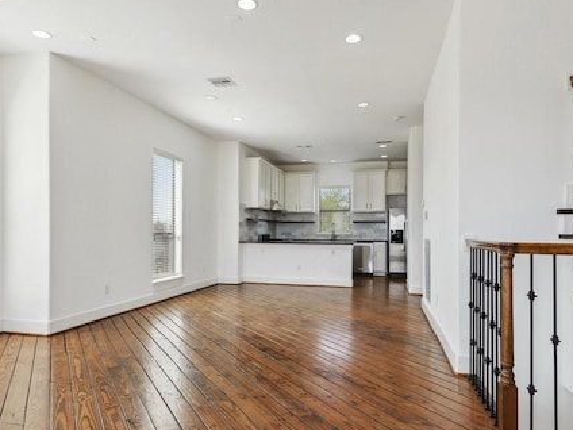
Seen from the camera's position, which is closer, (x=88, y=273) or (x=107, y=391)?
(x=107, y=391)

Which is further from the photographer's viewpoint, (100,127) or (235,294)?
(235,294)

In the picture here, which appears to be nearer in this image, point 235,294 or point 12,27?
point 12,27

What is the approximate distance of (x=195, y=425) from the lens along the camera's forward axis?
2033 mm

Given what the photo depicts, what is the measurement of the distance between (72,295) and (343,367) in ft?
9.66

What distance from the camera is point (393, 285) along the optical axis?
301 inches

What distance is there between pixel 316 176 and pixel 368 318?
5801mm

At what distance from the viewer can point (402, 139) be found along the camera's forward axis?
752cm

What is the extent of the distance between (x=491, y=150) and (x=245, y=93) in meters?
3.18

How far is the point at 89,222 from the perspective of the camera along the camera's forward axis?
4369mm

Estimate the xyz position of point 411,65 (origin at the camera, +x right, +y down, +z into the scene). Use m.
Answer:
(1.30, -1.55, 4.19)

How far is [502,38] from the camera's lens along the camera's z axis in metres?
2.87

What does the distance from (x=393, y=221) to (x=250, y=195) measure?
11.5 ft

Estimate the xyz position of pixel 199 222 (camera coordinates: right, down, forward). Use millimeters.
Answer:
(-1539, 139, 6934)

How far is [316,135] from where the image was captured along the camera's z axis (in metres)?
7.25

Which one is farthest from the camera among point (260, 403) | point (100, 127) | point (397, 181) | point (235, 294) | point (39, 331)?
point (397, 181)

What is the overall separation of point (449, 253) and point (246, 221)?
5.35 m

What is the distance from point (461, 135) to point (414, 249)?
426cm

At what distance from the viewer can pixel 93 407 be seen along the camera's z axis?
87.5 inches

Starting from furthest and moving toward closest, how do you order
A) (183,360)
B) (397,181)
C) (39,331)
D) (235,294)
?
(397,181), (235,294), (39,331), (183,360)

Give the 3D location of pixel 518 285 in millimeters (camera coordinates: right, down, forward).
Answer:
(1593, 491, 2730)

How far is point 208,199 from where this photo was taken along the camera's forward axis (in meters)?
7.33

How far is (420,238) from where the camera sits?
6827 millimetres
